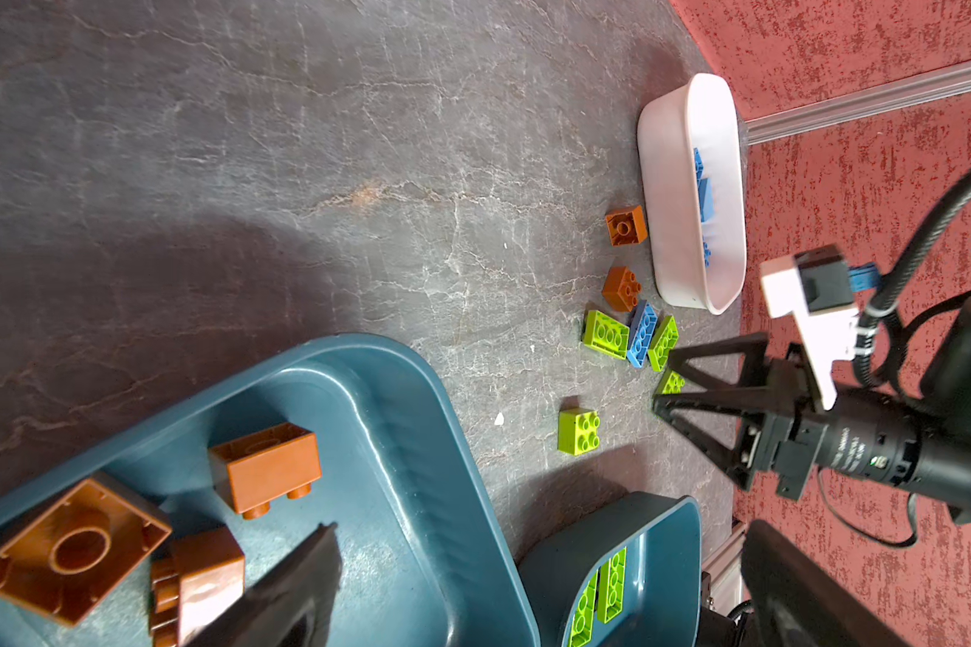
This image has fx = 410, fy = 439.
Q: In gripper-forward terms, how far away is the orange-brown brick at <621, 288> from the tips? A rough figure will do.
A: Roughly 31 cm.
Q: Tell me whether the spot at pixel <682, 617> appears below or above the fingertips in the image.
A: In the image, the spot at pixel <682, 617> is below the fingertips.
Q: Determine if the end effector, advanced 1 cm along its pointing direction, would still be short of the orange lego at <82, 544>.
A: Yes.
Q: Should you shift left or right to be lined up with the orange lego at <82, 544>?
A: Going by the photo, left.
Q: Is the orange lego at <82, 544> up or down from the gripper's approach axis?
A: To aim directly at the orange lego at <82, 544>, the end effector must shift, in its own frame, down.
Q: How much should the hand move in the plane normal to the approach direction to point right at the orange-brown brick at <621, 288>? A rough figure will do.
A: It's 8 cm right and 7 cm down in the gripper's frame.
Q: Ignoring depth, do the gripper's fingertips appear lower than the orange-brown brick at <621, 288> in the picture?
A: Yes.
